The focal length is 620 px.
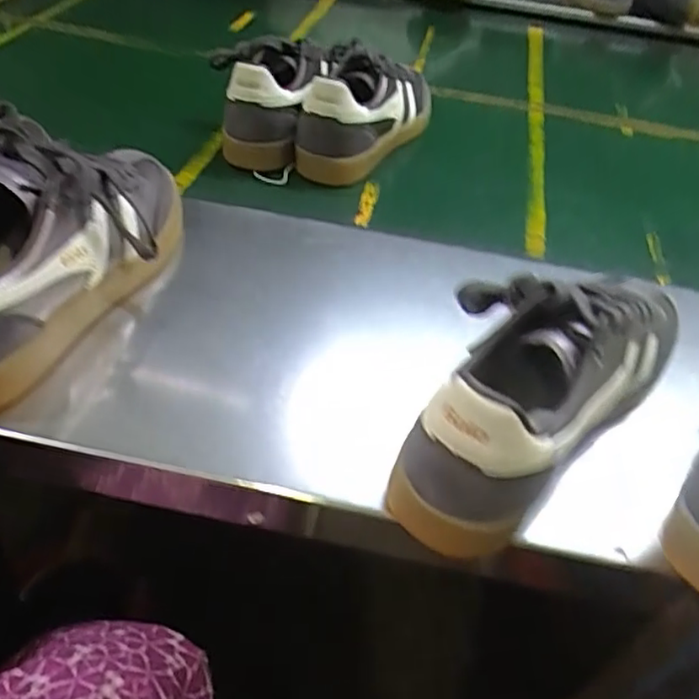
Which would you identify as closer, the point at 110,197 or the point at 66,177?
the point at 66,177

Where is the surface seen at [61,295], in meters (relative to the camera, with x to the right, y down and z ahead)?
(-0.178, -0.034, 0.385)

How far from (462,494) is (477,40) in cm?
107.1

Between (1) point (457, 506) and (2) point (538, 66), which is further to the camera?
(2) point (538, 66)

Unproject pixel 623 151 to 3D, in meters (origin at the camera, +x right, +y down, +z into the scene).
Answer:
(0.322, -0.233, 0.732)

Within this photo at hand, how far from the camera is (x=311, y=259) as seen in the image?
1.768ft

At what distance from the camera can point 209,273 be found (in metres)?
0.595

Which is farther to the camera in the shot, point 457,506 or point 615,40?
point 615,40

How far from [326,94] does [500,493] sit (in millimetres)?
410

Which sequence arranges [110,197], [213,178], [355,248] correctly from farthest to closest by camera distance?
[213,178]
[355,248]
[110,197]

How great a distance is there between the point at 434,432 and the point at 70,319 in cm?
24.9

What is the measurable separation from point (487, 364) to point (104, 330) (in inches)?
10.09

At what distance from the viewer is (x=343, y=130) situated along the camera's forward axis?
60.4 centimetres

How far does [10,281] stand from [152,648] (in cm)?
28.2

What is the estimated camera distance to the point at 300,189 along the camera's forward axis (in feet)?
2.028

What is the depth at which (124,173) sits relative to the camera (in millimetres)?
468

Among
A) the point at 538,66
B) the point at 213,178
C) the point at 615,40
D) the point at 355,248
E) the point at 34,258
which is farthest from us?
the point at 615,40

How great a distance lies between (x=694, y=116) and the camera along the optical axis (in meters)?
1.068

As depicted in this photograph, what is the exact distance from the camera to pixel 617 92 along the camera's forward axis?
103.7 centimetres

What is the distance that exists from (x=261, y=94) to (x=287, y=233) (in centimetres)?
15.8

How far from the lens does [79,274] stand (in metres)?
0.389

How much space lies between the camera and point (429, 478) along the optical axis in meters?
0.296

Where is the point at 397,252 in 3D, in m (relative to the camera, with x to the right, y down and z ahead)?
(0.039, -0.080, 0.511)
